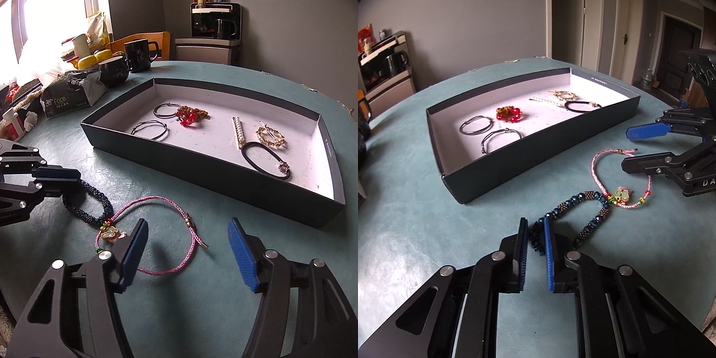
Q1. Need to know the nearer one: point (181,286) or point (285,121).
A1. Point (181,286)

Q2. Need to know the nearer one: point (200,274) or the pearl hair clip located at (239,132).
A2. Point (200,274)

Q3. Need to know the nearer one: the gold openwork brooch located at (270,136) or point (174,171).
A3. Point (174,171)

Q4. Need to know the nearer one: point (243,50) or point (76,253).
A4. Point (76,253)

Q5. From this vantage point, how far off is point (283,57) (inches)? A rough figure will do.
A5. 34in

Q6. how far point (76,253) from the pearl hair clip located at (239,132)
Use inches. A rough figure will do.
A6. 9in

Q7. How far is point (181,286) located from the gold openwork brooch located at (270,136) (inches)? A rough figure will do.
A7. 8in

